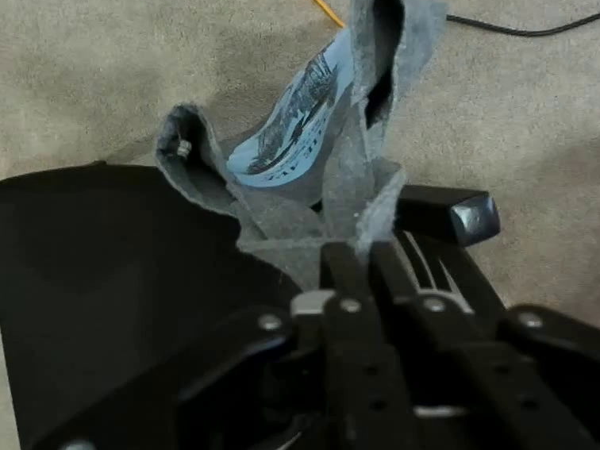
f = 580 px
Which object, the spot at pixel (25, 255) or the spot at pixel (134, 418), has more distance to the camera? The spot at pixel (25, 255).
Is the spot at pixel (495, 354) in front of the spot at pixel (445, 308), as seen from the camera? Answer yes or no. Yes.
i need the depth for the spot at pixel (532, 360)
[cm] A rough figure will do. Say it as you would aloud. Eleven centimetres.
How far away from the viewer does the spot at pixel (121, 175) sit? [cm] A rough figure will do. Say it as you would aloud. Seventy-five centimetres.
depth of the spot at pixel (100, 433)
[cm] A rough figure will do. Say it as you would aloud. Nine centimetres.
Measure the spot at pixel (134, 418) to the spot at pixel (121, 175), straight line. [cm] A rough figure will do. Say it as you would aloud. Seventy centimetres.
